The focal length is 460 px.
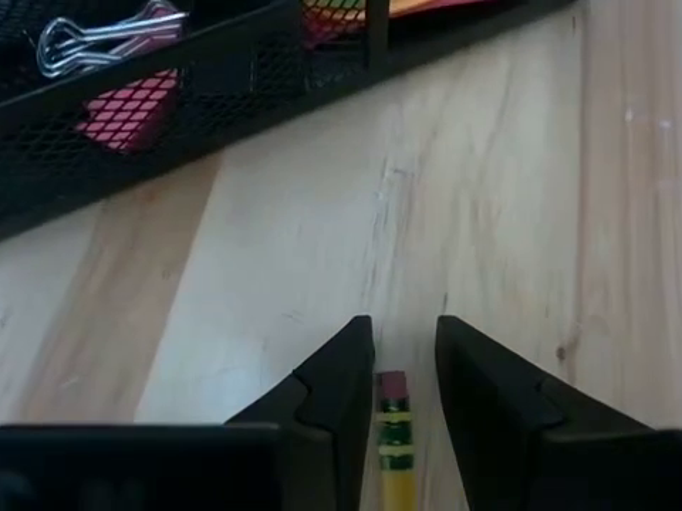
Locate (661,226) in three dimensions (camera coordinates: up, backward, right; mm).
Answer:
(7, -112, 81)

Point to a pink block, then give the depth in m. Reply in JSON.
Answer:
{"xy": [127, 110], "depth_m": 0.118}

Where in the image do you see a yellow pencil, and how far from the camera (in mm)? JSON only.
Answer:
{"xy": [394, 440], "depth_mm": 101}

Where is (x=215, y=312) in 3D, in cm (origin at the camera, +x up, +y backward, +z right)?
(-1.5, -12.1, -3.3)

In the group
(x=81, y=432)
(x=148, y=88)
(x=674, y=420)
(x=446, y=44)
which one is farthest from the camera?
(x=446, y=44)

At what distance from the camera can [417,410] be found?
106mm

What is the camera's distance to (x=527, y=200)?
12.0 centimetres

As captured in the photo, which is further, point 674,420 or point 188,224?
point 188,224

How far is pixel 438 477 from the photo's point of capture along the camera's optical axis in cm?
10.0

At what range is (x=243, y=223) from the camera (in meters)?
0.130

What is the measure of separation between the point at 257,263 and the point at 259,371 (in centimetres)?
2.9

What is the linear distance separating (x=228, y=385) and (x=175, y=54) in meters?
0.080

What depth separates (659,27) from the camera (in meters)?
0.133

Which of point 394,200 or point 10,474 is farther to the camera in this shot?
point 394,200

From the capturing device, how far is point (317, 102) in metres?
0.138

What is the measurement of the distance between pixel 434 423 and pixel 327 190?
67 millimetres

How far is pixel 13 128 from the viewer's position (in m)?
0.109

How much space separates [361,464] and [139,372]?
6.5 centimetres

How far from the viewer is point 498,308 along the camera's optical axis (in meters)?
0.111
